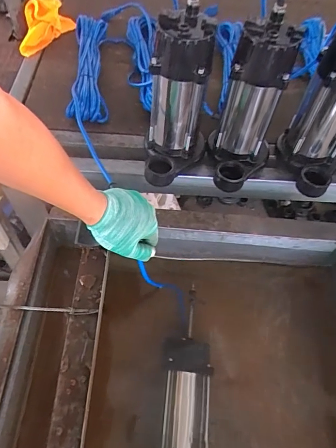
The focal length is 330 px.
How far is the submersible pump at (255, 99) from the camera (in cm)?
55.4
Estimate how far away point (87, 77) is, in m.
0.702
